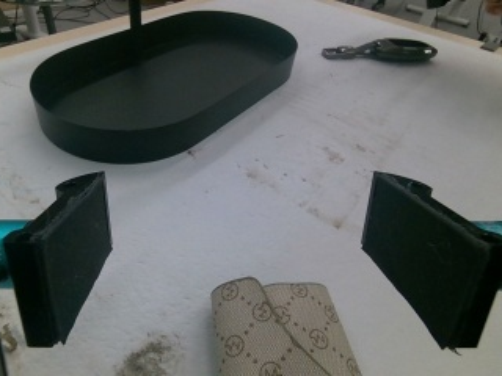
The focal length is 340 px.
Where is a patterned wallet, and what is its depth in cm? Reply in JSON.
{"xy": [281, 329], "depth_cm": 14.1}
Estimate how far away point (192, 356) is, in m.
0.160
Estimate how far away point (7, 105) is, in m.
0.298
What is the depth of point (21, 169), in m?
0.241
